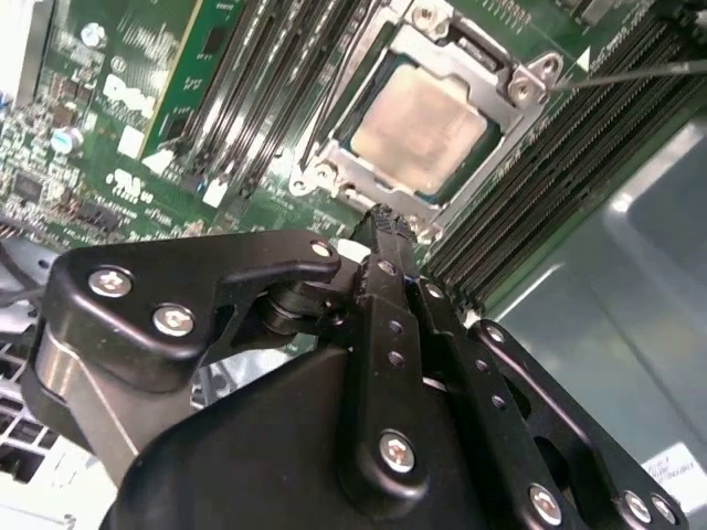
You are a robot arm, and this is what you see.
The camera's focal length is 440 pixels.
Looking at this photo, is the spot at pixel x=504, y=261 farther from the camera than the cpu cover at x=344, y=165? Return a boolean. true
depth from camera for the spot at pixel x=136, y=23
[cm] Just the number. 15.7
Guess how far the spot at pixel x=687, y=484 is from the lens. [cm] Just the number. 12.3
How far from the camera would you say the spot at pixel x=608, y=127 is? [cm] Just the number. 17.6
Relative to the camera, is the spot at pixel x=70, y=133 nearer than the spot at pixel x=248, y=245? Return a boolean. false
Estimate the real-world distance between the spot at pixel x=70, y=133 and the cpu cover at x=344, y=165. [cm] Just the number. 11.3
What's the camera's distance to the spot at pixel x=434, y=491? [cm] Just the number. 6.6
